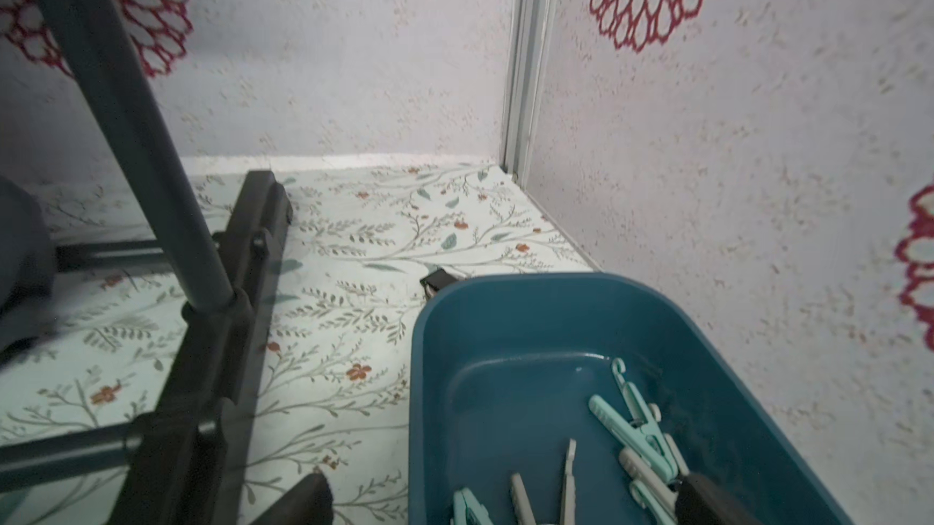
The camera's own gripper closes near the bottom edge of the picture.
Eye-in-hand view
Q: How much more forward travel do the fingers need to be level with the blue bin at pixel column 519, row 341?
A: 0.151 meters
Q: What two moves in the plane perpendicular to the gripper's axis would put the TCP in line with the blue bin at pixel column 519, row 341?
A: 0.007 meters right / 0.056 meters down
